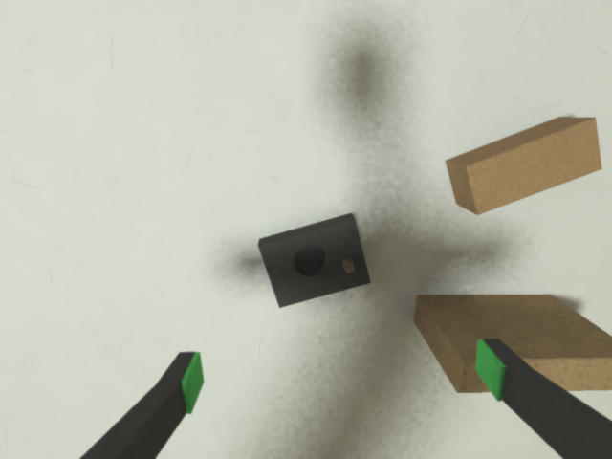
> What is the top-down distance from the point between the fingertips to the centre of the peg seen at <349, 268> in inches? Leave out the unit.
1
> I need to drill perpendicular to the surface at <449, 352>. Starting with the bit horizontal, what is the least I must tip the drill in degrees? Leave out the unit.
0
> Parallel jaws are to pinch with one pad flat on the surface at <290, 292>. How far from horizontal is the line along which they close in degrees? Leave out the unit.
90
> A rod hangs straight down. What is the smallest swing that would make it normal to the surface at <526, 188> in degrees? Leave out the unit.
0
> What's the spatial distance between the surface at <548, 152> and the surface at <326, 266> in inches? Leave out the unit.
6
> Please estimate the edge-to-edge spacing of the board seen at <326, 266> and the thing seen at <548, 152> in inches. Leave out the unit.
3
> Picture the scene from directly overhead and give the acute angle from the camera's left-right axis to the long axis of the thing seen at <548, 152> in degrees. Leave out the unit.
21
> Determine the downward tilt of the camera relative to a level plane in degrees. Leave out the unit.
72
